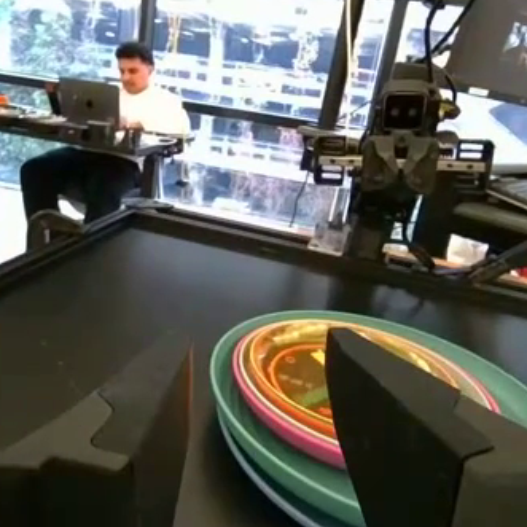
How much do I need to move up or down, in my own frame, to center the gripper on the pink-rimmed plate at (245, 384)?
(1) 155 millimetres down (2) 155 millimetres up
(1) 155 millimetres down
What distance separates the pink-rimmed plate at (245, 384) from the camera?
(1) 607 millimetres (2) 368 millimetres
(2) 368 millimetres
